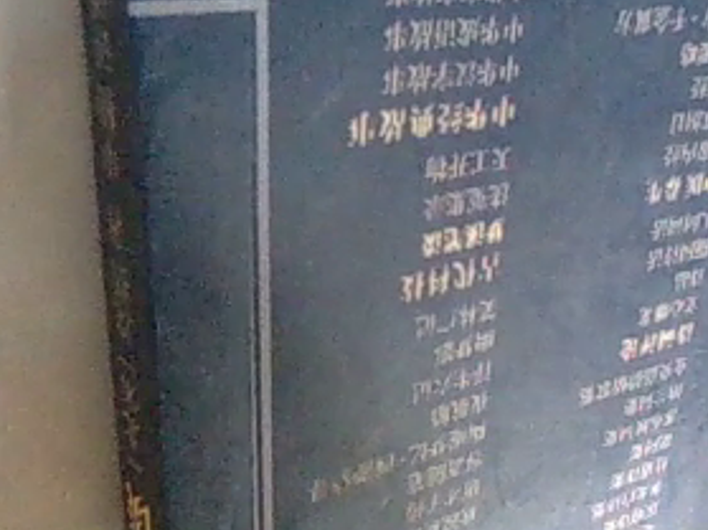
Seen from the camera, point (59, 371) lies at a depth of 7.9 centimeters.
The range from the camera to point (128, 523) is 8.7 centimeters.
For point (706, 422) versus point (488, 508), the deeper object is point (706, 422).
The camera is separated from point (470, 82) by 8.8 centimeters.
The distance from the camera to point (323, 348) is 8.8 centimeters.
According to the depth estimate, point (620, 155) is 10.3 centimeters from the camera.
